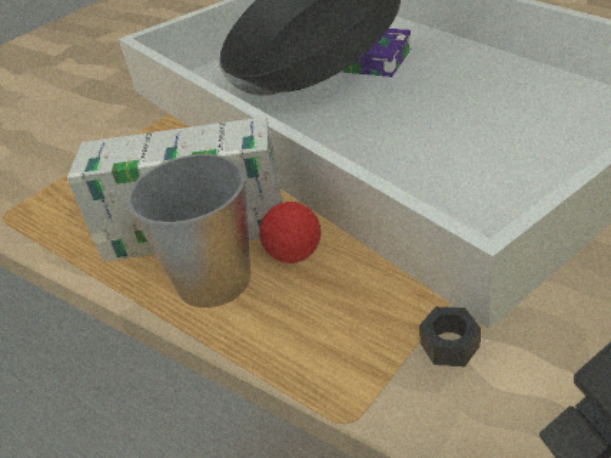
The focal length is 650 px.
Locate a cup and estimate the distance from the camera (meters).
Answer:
[203,242], 0.491 meters

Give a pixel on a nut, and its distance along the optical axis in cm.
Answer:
(454, 325), 48.6 cm

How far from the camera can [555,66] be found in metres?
0.781

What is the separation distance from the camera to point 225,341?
51.7 centimetres

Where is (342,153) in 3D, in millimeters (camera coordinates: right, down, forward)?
(41, -82, 694)

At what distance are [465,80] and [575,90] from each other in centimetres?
13.0

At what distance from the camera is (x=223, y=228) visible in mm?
493

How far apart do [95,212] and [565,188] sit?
0.393 meters

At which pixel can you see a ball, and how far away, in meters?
(289, 232), 0.539 meters

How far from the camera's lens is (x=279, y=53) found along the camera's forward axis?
0.772 meters

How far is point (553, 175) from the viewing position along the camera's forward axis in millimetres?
618

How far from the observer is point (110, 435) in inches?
56.63

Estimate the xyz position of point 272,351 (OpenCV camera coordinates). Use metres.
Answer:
(-0.024, 0.092, 0.502)

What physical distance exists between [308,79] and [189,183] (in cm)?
19.6

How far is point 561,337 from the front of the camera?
0.474 m

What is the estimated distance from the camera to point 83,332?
1.684m
